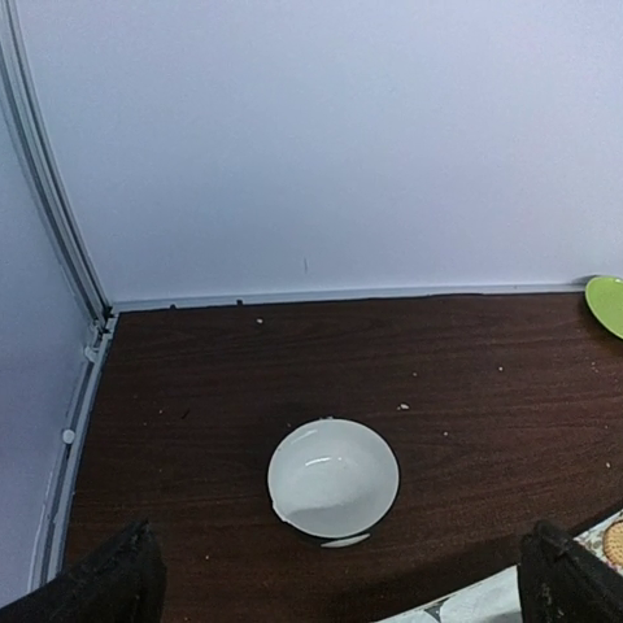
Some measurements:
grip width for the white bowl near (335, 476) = 111 mm
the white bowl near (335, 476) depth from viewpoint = 394 mm
